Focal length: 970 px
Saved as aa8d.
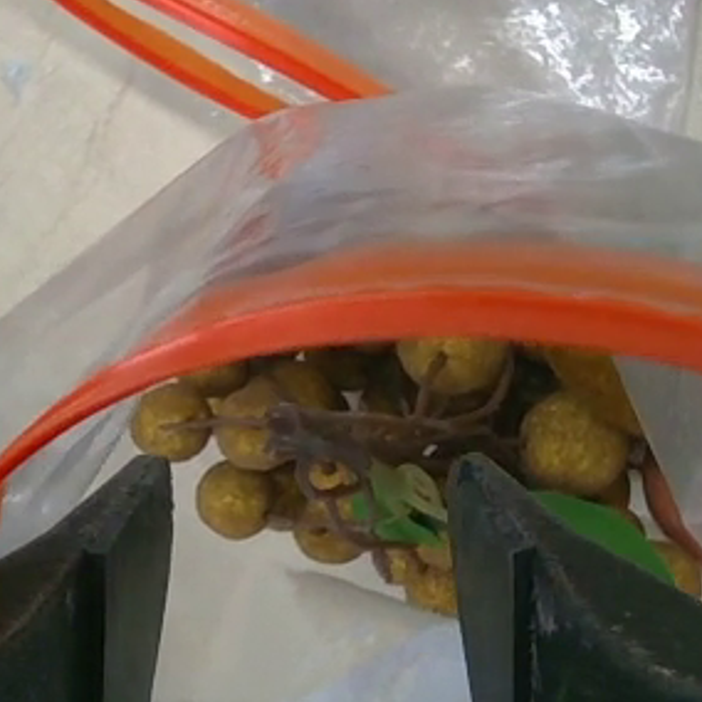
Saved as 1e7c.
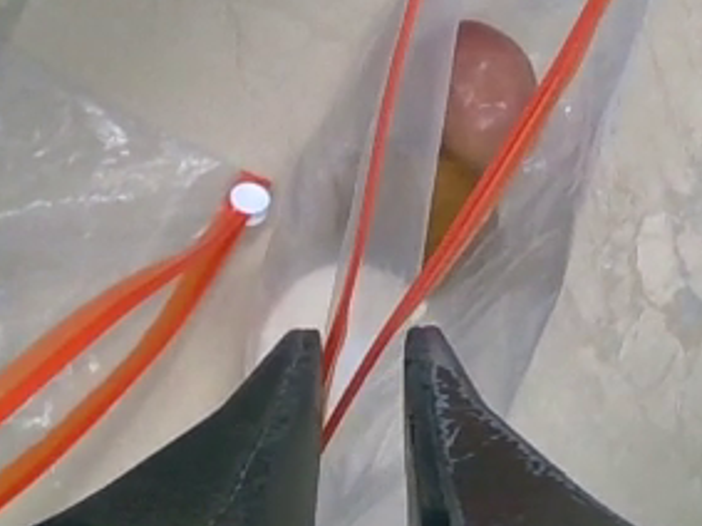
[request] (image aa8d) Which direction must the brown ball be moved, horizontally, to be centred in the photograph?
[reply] left
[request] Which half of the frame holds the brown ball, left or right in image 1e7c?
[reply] right
